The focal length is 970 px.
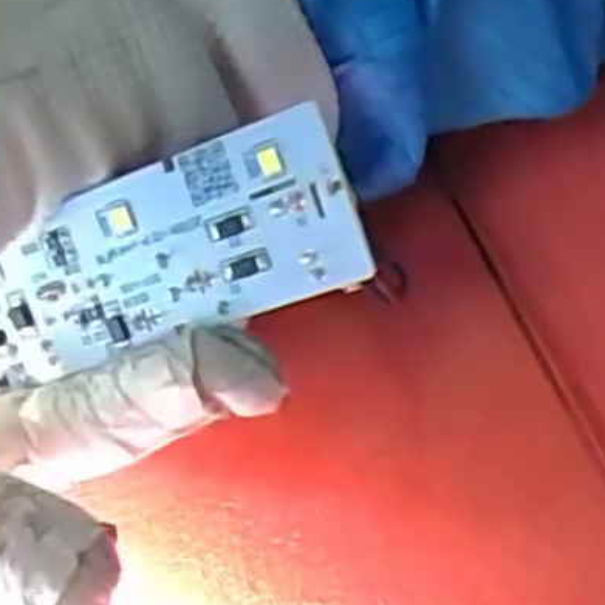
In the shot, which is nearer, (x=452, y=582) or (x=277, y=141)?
(x=277, y=141)

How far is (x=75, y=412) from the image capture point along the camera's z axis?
14.2 cm

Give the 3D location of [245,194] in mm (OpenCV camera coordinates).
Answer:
(-8, -15, 134)

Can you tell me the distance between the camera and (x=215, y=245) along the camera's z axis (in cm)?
13.7

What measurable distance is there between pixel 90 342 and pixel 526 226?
10.7cm

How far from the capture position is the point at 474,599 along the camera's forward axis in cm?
15.9

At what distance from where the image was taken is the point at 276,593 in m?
0.166

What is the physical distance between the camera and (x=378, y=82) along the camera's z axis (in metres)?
0.178

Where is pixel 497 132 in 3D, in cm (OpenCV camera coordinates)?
(4.4, -3.8, 21.9)

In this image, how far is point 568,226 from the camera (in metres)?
0.214

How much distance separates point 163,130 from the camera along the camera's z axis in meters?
0.150

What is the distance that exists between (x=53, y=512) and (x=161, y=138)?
0.058 meters

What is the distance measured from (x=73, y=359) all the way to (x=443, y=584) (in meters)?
0.072

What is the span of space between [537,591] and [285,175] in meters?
0.082

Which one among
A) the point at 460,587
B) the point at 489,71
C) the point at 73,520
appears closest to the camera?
the point at 73,520

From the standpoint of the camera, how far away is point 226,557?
0.171m

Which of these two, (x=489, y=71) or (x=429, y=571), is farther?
(x=489, y=71)

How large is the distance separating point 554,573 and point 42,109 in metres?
0.108

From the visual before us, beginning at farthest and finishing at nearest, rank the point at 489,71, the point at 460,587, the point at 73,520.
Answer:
the point at 489,71 > the point at 460,587 > the point at 73,520

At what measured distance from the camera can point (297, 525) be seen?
17.3 centimetres

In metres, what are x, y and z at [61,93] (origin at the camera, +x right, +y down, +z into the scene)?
(-0.033, -0.028, 0.136)
